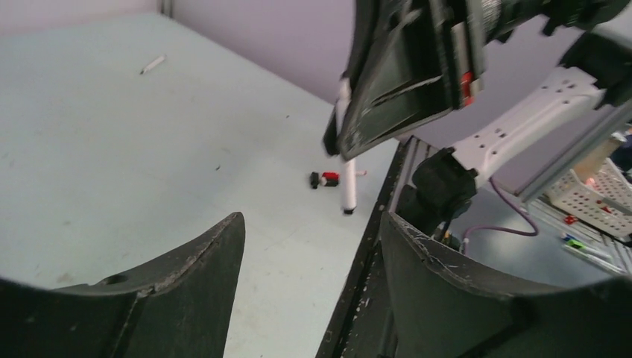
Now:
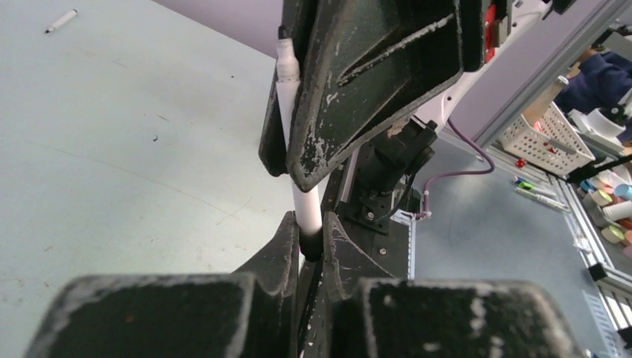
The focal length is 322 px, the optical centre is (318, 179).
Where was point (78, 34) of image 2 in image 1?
[165, 75]
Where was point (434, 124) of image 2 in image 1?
[476, 173]
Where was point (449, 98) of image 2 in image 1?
[494, 152]
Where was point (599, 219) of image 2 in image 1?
out of view
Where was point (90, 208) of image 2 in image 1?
[161, 223]
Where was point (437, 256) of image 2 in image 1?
hidden
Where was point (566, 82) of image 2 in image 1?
[622, 140]
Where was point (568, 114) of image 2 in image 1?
[627, 172]
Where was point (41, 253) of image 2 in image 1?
[120, 258]
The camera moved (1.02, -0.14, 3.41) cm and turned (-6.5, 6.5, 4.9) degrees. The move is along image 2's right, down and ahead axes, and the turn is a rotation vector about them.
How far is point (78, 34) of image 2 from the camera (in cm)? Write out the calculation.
In image 1: (165, 75)
Lens distortion: small
Corrected for the turn = (165, 75) rotated by (6.5, -6.5, -4.9) degrees = (98, 41)
Parallax in x = 98 - 78 = 20 px
Pixels from centre = 98 - 318 = -220 px
Depth = (focal length * move right - pixels from centre * move ahead) / parallax = (322 * 1.02 - (-220) * 3.41) / 20 = (328.44 - (-750.2)) / 20 = 1078.64 / 20 = 53.9 cm
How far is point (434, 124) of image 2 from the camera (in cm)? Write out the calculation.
In image 1: (476, 173)
Lens distortion: small
Corrected for the turn = (476, 173) rotated by (6.5, -6.5, -4.9) degrees = (432, 126)
Parallax in x = 432 - 434 = -2 px, too small to triangulate
Depth by eye ≈ 41.8 cm
